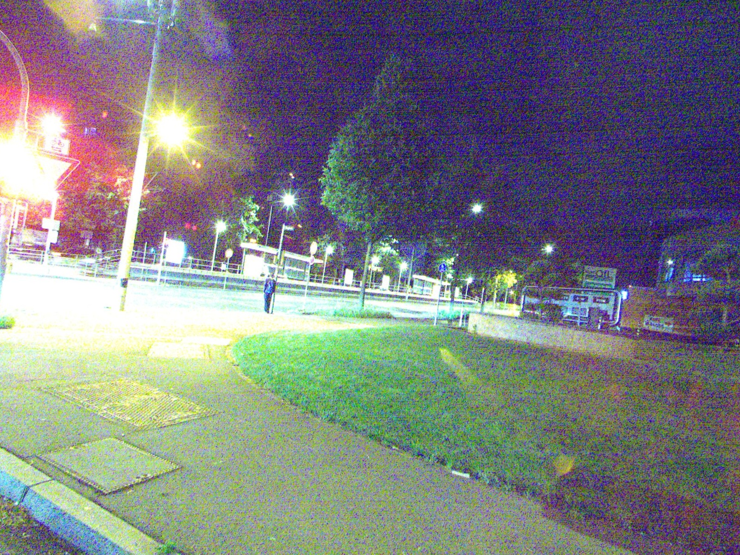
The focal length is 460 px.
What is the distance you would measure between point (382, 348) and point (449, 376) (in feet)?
5.60

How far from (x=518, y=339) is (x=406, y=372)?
2.71 m

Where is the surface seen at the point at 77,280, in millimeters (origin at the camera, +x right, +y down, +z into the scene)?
(-14801, 162, 22563)

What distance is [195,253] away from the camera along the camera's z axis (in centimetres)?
6414

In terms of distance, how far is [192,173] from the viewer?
7289 centimetres

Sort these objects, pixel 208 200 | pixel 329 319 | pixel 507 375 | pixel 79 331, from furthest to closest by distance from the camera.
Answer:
pixel 208 200, pixel 329 319, pixel 79 331, pixel 507 375

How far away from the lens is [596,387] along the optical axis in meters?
5.83

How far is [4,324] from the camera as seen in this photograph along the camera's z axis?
813cm

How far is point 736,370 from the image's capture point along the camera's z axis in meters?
8.30

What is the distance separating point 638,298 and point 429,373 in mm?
61061

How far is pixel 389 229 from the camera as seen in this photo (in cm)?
2407

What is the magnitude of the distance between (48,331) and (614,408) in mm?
9504

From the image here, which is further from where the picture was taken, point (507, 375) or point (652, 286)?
point (652, 286)

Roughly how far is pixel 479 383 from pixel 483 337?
259 centimetres

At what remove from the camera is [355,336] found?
9061 millimetres

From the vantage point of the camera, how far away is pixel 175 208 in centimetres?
6975

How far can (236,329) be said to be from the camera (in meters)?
11.6

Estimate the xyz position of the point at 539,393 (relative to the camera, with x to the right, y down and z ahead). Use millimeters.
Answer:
(2047, 1356, 5579)

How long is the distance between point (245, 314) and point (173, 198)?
193ft

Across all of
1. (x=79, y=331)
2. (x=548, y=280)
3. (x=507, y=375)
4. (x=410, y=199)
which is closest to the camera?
(x=507, y=375)

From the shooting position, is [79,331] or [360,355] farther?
[79,331]

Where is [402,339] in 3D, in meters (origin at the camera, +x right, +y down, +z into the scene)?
(0.57, 1.06, 8.19)

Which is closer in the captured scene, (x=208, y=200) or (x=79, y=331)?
(x=79, y=331)
